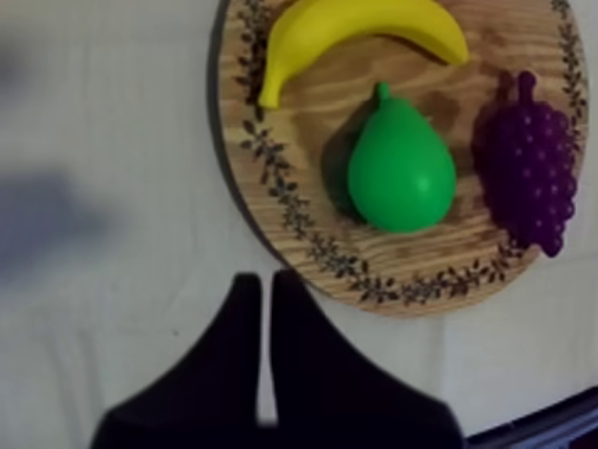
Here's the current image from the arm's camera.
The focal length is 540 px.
Operator: Panning which way, right or left, would be sensible if you want the pear centred in the shot?
Robot: Right
Operator: Moving the pear away from the photo's centre by pushing: which side is the pusher on, left or right?
Robot: Left
